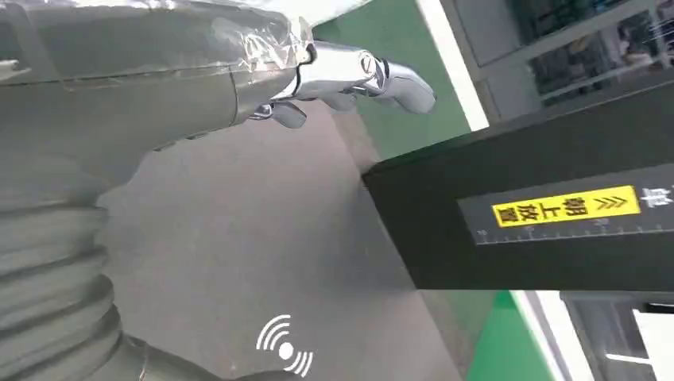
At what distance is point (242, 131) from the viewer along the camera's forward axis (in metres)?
0.278

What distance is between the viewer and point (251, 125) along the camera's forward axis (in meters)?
0.285

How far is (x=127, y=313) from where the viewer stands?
0.200 m

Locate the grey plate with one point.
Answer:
[239, 239]
